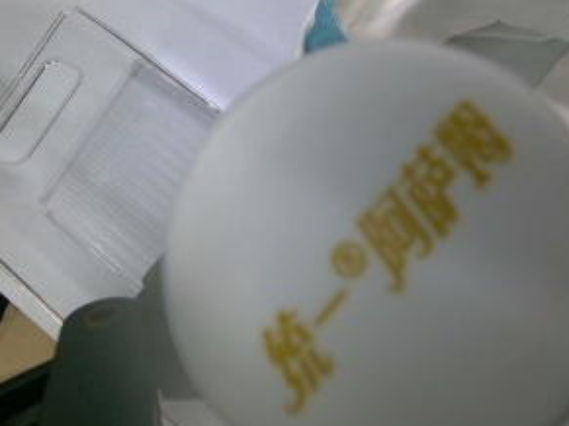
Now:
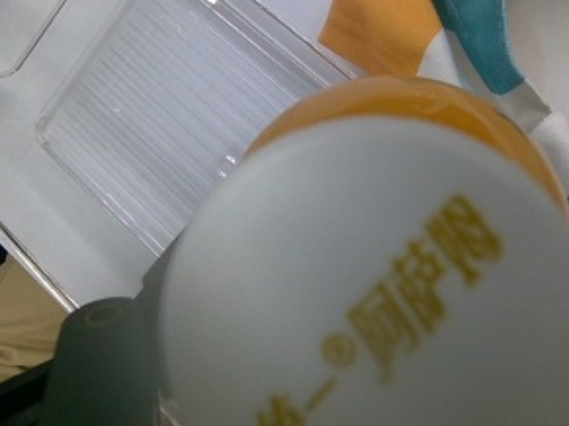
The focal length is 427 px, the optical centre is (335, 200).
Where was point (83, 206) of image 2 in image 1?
[81, 261]
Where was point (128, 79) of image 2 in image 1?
[115, 157]
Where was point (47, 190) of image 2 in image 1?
[51, 251]
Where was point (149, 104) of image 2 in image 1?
[133, 176]
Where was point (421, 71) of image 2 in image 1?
hidden
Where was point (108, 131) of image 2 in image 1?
[101, 199]
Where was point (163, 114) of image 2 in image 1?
[145, 183]
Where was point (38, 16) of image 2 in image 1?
[41, 112]
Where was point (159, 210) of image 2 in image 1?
[144, 259]
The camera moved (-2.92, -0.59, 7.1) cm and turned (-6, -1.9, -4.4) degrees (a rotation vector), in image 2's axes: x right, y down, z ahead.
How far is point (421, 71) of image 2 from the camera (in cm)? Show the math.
Same point in image 1: hidden, so can't triangulate
Estimated depth ≈ 16.3 cm
